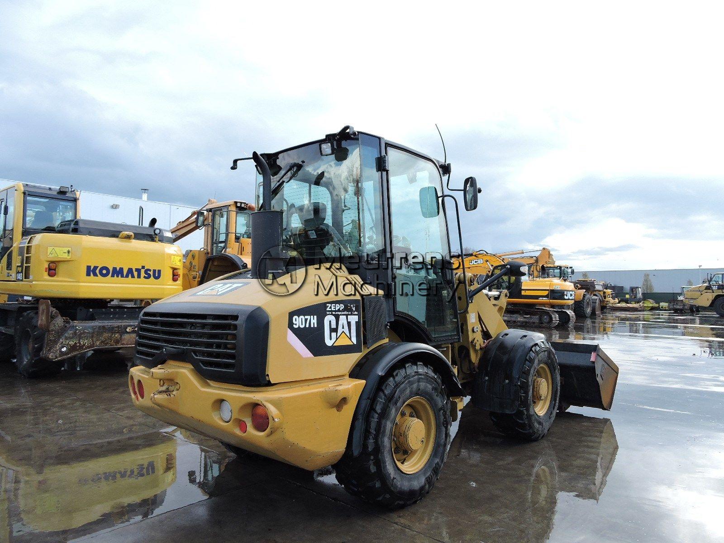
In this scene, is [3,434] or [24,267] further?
[24,267]

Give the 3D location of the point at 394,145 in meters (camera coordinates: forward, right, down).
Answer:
(3.85, 0.26, -0.98)

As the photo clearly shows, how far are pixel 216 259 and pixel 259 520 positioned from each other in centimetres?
223

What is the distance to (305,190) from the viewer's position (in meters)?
3.84

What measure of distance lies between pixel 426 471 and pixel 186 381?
1.73 m

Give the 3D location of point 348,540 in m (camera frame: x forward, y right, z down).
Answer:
(2.94, -0.08, 1.60)

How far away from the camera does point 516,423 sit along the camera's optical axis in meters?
4.59

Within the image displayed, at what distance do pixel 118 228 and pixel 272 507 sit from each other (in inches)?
258

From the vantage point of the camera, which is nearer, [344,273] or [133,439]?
[344,273]

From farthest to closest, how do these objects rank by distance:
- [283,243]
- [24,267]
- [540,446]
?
[24,267], [540,446], [283,243]

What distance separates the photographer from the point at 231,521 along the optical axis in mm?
3184

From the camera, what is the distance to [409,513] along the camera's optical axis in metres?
3.29

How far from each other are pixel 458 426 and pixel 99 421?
3.93 metres

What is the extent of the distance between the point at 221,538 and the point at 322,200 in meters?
2.33

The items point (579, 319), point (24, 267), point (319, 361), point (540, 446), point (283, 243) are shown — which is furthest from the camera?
point (579, 319)

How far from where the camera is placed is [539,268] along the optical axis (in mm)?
24766

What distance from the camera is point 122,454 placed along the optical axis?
4402 millimetres

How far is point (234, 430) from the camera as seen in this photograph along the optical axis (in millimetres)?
2754

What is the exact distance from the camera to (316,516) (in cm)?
325

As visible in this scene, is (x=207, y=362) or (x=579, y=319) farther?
(x=579, y=319)

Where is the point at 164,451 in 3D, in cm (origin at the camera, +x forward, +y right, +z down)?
(451, -180, 164)

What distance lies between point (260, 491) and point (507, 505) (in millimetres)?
1774

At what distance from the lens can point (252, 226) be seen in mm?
3295
